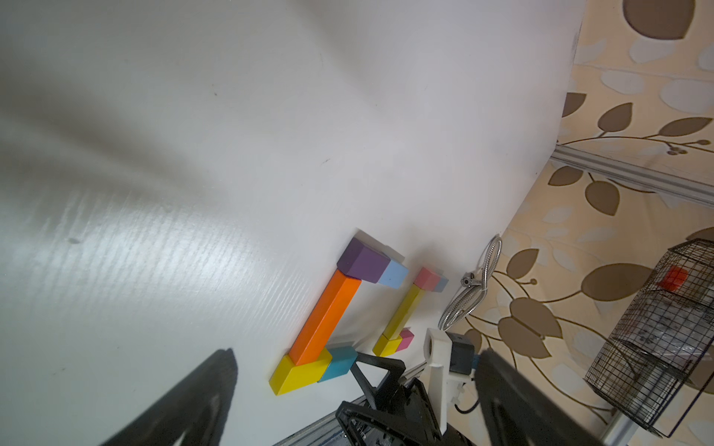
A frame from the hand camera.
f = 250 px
Distance between the light blue block at pixel (343, 354) and the orange block at pixel (340, 290) please
(in mm) Use a full sentence.

The light blue block at pixel (343, 354) and the orange block at pixel (340, 290) are 117 mm apart.

The light blue block at pixel (343, 354) — depth in mm? Use a full sentence.

In this image, the depth of the light blue block at pixel (343, 354) is roughly 298 mm.

Which one's nearer, the hose at pixel (472, 296) or the pink block at pixel (407, 339)? Use a full sentence.

Of the hose at pixel (472, 296) and the pink block at pixel (407, 339), nearest the camera position is the pink block.

How long is the orange block at pixel (340, 290), measured along its longest visible side in mm? Use a full sentence.

The real-world length of the orange block at pixel (340, 290) comes to approximately 90 mm.

